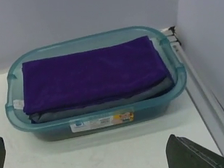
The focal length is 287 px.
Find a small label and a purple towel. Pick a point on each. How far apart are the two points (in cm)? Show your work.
Small label: pixel (101, 121), depth ≈ 54.9 cm
Purple towel: pixel (91, 72), depth ≈ 60.1 cm
Offset across the image ≈ 10.2 cm
Depth offset = 60.1 - 54.9 = 5.2 cm
Straight-line distance = √(offset across the image² + depth offset²) = √(10.2² + 5.2²) = 11.4 cm
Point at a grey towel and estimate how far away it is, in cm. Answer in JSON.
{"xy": [45, 116], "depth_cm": 55.6}
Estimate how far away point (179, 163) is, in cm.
12.6
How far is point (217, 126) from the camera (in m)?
0.56
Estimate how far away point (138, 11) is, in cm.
74.1
